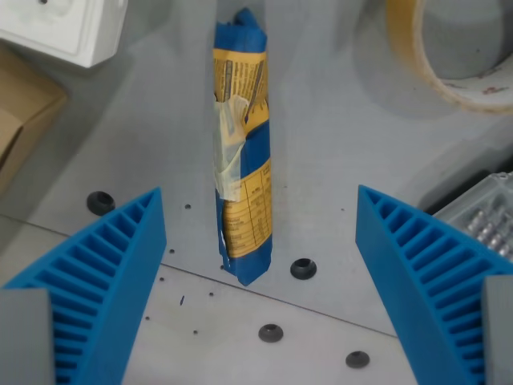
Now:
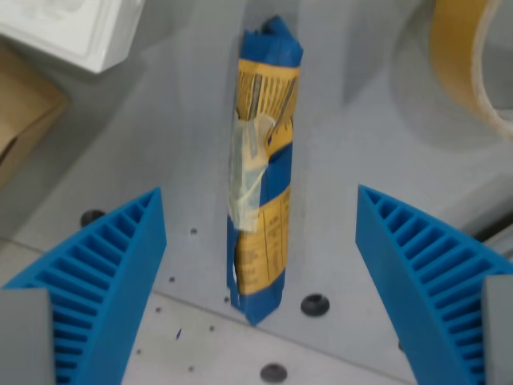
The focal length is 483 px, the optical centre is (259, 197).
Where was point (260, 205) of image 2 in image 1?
[242, 177]
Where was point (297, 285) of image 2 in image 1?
[285, 251]
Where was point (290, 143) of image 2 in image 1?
[267, 122]
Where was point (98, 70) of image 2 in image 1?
[88, 65]
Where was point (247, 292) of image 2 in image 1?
[236, 255]
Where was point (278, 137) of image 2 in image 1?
[254, 116]
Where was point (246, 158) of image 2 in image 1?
[224, 135]
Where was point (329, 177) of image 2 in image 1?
[306, 150]
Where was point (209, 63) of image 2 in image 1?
[189, 53]
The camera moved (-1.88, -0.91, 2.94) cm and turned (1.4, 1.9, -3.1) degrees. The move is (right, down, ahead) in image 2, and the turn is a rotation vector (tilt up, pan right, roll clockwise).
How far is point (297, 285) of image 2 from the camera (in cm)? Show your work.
In image 1: (285, 251)
Lens distortion: small
Without the rotation = (285, 251) rotated by (-1.4, -1.9, 3.1) degrees = (266, 264)
Parallax in x = 266 - 297 = -31 px
Pixels from centre = 266 - 259 = 7 px
Depth = (focal length * move right - pixels from centre * move ahead) / parallax = (483 * (-1.88) - 7 * 2.94) / (-31) = (-908.04 - 20.58) / (-31) = -928.62 / (-31) = 30.0 cm
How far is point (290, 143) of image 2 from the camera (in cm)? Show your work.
In image 1: (267, 122)
Lens distortion: small
Without the rotation = (267, 122) rotated by (-1.4, -1.9, 3.1) degrees = (255, 134)
Parallax in x = 255 - 290 = -35 px
Pixels from centre = 255 - 259 = -4 px
Depth = (focal length * move right - pixels from centre * move ahead) / parallax = (483 * (-1.88) - (-4) * 2.94) / (-35) = (-908.04 - (-11.76)) / (-35) = -896.28 / (-35) = 25.6 cm
